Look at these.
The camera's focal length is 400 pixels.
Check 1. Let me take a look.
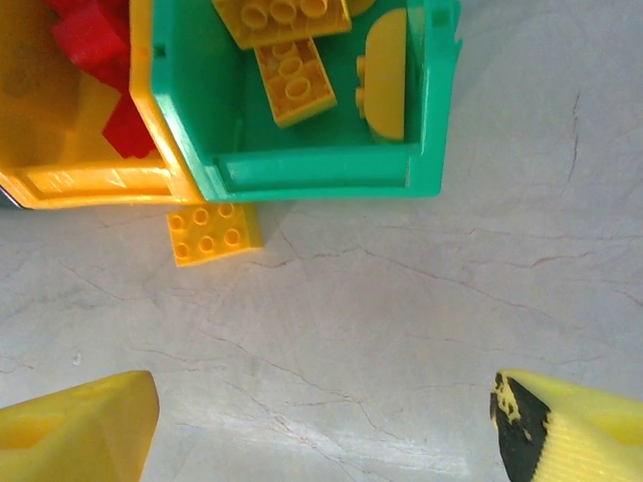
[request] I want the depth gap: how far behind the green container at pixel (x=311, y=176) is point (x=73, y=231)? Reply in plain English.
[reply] Point (x=73, y=231) is farther by 7.8 cm.
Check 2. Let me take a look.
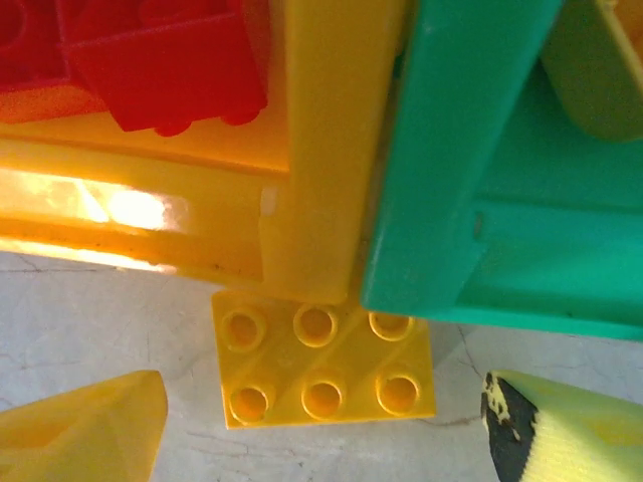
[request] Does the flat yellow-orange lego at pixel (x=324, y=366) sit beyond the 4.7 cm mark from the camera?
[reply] Yep.
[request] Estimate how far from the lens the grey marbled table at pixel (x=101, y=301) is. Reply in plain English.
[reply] Close to 11.2 cm.
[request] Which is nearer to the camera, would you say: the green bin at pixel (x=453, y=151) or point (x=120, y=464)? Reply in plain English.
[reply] The green bin at pixel (x=453, y=151) is nearer.
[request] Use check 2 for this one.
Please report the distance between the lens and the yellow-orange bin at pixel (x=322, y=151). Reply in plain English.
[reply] I'd estimate 4.5 cm.
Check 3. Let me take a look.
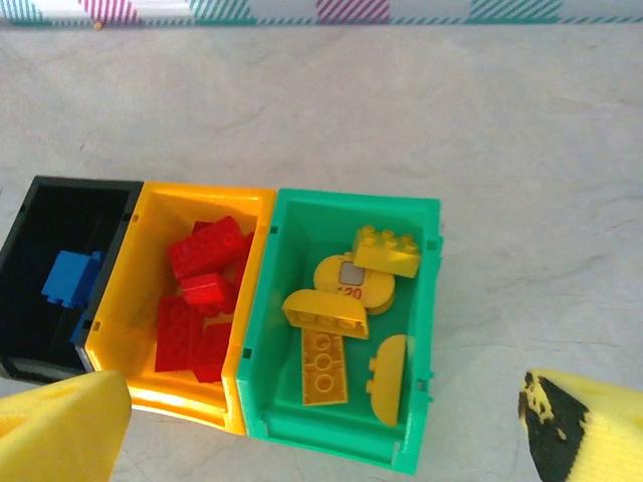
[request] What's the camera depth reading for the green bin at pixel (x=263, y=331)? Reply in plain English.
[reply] Somewhere near 26.9 cm.
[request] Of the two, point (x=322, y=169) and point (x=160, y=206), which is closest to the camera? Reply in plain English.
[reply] That would be point (x=160, y=206).
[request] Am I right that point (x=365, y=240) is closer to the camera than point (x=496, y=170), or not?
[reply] Yep.
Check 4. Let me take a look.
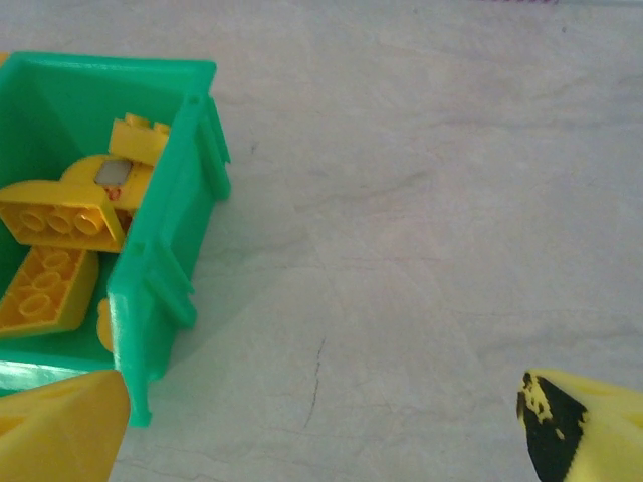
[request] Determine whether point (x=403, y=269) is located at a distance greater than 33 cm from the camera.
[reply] Nope.
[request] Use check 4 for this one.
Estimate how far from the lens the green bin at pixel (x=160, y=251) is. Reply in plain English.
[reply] The depth is 16.2 cm.
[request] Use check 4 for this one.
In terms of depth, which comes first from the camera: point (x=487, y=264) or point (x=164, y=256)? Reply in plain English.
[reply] Point (x=164, y=256) is the nearer one.
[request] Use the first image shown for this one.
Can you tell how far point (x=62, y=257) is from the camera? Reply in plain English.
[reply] I'd estimate 26.9 cm.
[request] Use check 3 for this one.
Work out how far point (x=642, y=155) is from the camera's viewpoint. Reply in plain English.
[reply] I'd estimate 33.2 cm.
